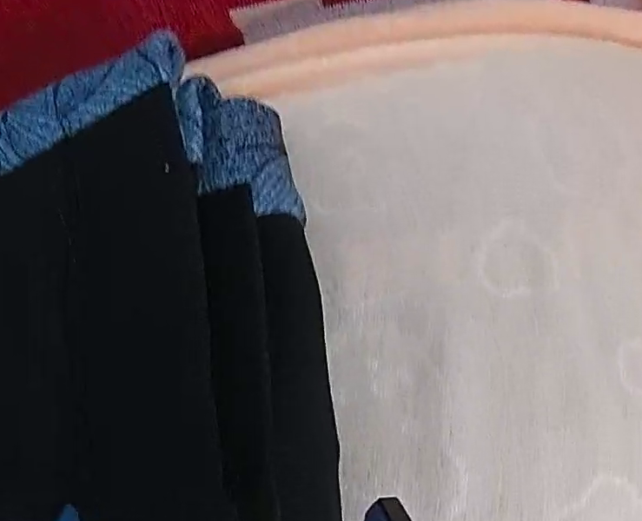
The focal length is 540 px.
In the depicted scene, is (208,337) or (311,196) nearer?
(208,337)

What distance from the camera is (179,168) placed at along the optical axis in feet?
0.503

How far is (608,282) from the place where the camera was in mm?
181

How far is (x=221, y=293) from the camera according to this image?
0.506ft

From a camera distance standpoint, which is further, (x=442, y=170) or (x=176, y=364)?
(x=442, y=170)

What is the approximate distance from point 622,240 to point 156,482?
0.185 meters

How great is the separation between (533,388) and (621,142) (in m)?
0.110

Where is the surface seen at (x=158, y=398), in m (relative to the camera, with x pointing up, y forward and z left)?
(-0.037, 0.137, 0.044)

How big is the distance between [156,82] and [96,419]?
0.108m

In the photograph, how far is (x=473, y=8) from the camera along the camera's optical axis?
0.727 ft

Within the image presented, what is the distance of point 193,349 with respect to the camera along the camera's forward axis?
139 millimetres

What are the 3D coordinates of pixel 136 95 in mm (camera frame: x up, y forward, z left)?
(56, 161, 56)

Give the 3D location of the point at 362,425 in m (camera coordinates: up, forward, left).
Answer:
(-0.058, 0.184, -0.016)

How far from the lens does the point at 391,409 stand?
0.184 m

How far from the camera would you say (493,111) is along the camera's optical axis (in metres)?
0.211

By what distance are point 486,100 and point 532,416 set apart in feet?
0.417

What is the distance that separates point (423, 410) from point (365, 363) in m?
0.027

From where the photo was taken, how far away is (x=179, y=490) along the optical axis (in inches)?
4.97

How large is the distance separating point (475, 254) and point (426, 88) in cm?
7.7

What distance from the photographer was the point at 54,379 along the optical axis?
5.92 inches
